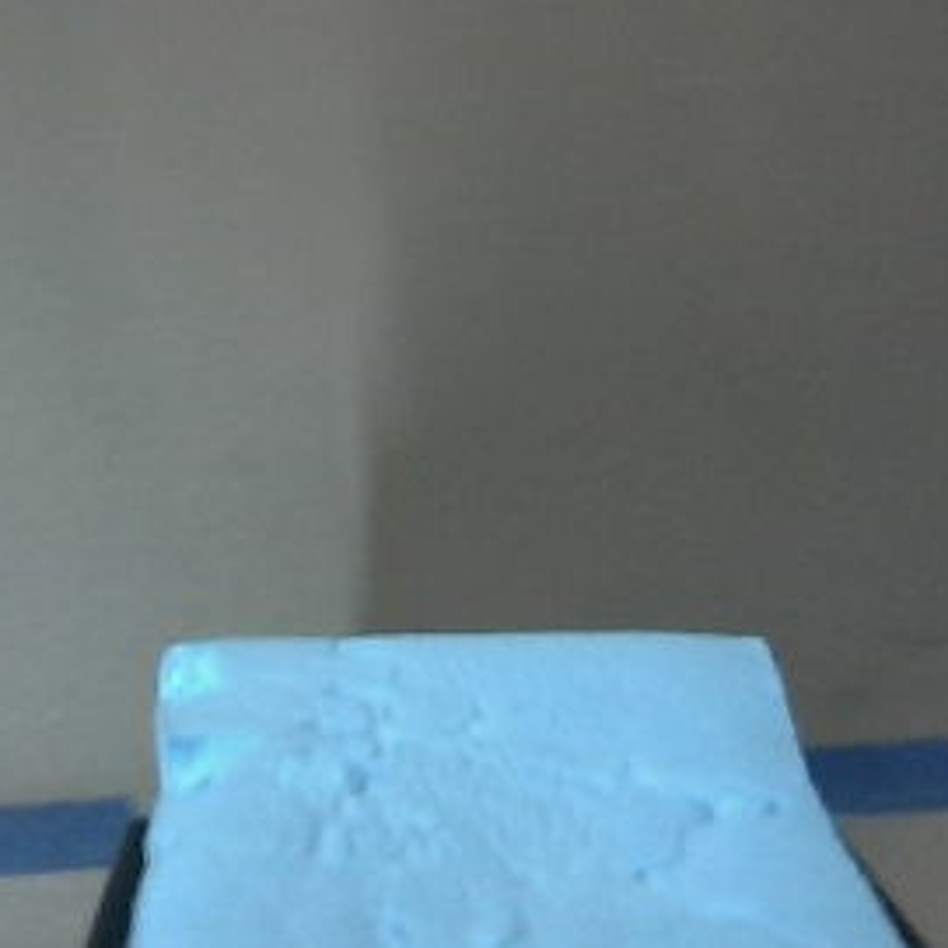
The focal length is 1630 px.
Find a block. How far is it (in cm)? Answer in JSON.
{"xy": [494, 893], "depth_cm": 12.4}
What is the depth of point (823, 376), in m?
0.203
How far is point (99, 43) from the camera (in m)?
0.202
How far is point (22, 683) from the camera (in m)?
0.214
